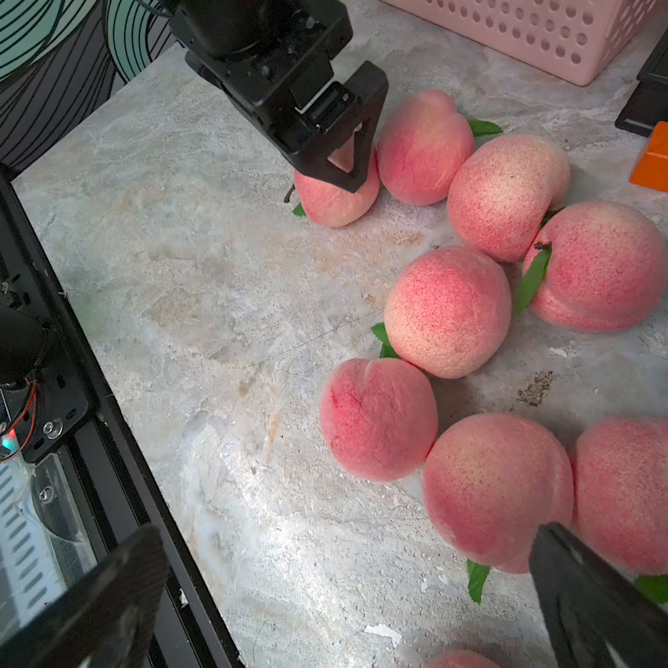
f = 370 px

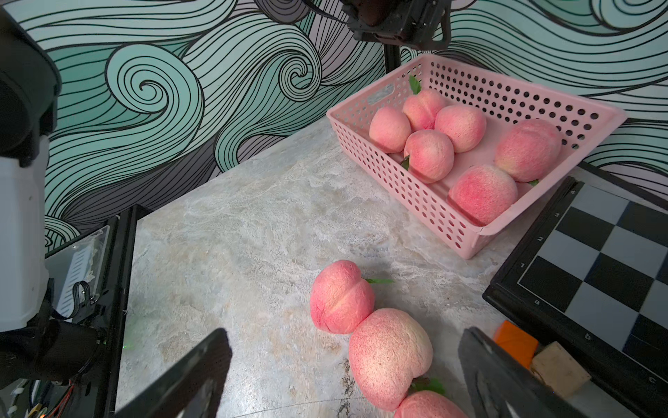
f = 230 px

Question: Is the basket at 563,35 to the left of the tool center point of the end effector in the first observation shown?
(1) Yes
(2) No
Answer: 2

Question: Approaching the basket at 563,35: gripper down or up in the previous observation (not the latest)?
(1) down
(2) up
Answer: 2

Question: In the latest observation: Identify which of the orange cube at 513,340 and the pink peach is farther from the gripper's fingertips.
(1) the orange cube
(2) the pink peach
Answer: 2

